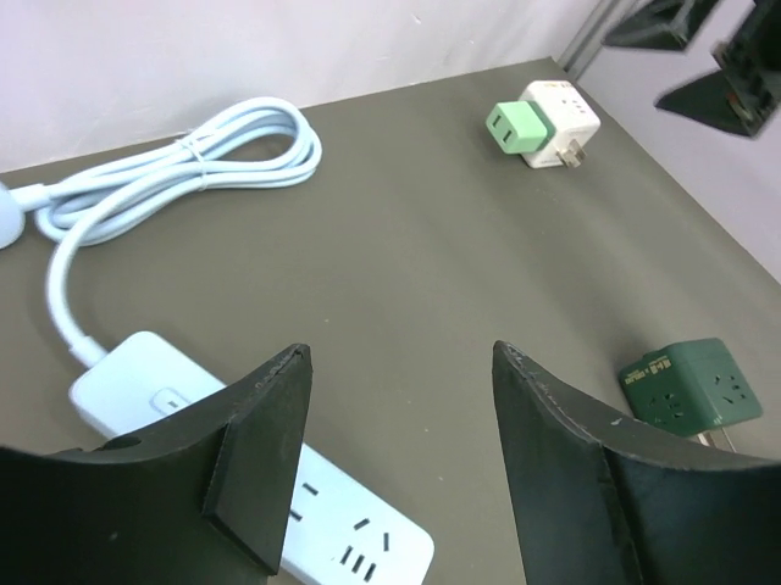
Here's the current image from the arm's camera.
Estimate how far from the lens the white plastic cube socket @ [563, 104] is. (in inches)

16.6 inches, roughly.

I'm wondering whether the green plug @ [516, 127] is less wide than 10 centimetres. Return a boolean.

true

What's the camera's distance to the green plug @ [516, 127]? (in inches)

Estimated at 15.5 inches.

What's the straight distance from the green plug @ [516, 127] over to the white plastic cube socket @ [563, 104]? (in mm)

About 63 millimetres.

